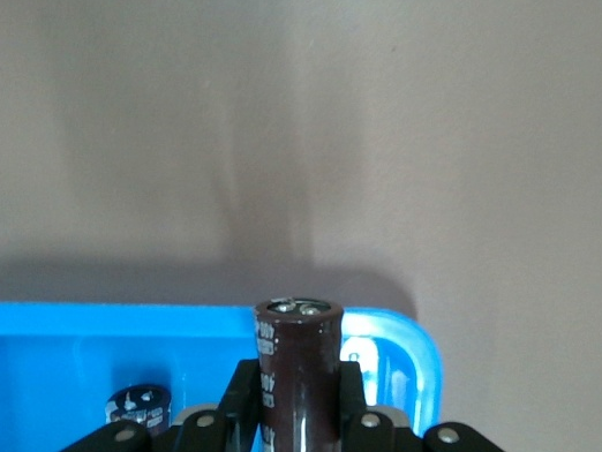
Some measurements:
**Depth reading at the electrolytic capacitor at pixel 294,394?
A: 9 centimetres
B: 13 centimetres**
B

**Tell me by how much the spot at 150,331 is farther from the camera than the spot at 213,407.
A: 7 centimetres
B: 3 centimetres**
A

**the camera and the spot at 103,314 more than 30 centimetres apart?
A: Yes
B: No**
B

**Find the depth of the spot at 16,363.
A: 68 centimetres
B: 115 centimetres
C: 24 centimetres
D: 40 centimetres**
C

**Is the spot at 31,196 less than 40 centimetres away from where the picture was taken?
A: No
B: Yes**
B

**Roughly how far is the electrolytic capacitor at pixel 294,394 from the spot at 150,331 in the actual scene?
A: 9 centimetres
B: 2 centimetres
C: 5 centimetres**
A

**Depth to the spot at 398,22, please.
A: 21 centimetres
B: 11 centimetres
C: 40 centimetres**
A

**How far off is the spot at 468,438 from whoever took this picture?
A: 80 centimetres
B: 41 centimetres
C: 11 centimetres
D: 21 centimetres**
C

